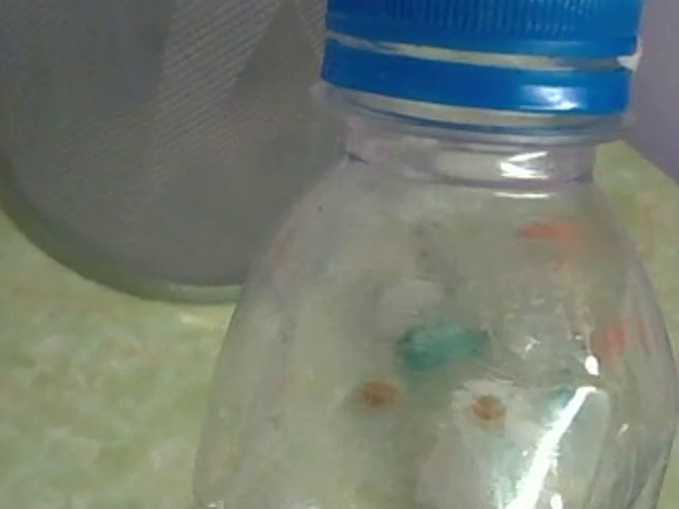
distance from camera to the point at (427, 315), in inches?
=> 2.8 inches.
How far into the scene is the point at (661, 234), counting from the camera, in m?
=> 0.641 metres.
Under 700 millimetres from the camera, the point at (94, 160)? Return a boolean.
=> True
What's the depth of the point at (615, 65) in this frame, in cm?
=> 7.2 centimetres.
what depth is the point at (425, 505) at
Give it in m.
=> 0.068 metres.
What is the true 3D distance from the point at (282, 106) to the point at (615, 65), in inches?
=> 10.9 inches.
